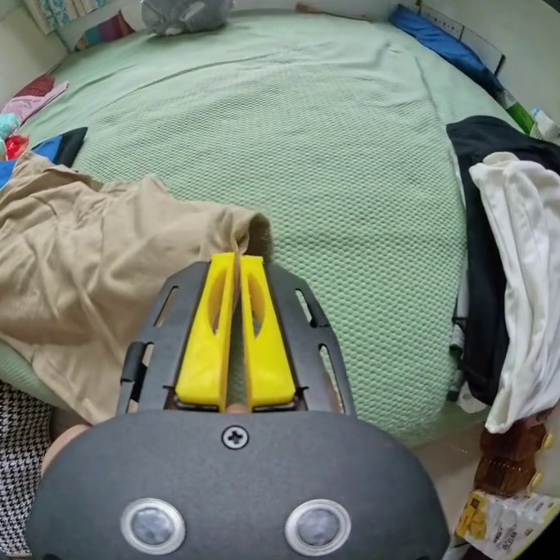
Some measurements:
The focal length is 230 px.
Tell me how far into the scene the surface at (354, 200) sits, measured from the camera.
Around 25.1 centimetres.

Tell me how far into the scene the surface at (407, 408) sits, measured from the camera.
Around 20.0 centimetres.

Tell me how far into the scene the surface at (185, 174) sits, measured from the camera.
Around 26.9 centimetres.

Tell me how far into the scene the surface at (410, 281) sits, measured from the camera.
Around 22.7 centimetres.

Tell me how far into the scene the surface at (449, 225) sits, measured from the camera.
Around 25.0 centimetres.

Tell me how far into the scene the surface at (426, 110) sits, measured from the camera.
Around 32.3 centimetres.

